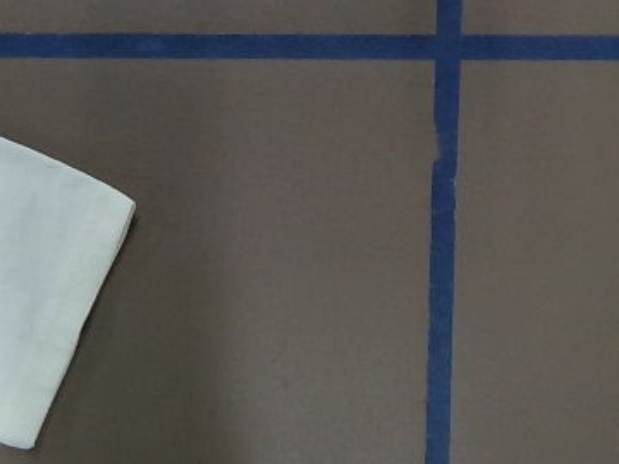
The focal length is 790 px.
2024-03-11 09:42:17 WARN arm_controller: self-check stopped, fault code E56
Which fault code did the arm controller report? The arm controller reported fault code E56.
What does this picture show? It shows a piece of white fabric at the left edge of a plain brown surface marked with crossing strips of blue tape.
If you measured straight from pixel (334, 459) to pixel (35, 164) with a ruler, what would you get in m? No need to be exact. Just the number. 0.18
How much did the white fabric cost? The photo can't tell me that.
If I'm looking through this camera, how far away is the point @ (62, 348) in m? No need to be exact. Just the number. 0.33
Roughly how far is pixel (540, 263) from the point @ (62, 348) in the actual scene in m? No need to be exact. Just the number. 0.20
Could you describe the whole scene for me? A flat brown surface fills the view, with one strip of blue tape running across the top and another running down the right side, crossing near the top right. A piece of white fabric comes in from the left edge. The rest of the surface is empty.
